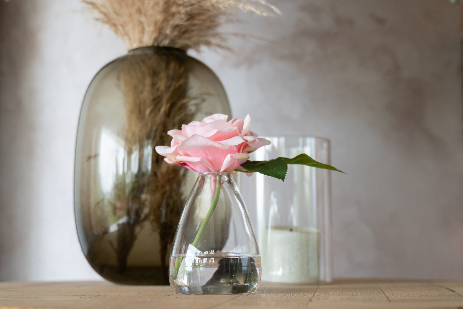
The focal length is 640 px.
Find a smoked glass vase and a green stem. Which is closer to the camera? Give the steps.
Smoked glass vase: at (131, 161), depth ≈ 79.4 cm
Green stem: at (202, 224), depth ≈ 65.2 cm
Comparison: 65.2 < 79.4
Answer: green stem
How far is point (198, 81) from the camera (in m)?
0.844
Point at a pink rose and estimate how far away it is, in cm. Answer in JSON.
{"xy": [212, 144], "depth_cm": 62.9}
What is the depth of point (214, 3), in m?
0.859
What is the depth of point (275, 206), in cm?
83.0
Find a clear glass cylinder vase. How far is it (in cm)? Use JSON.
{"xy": [293, 213], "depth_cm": 82.6}
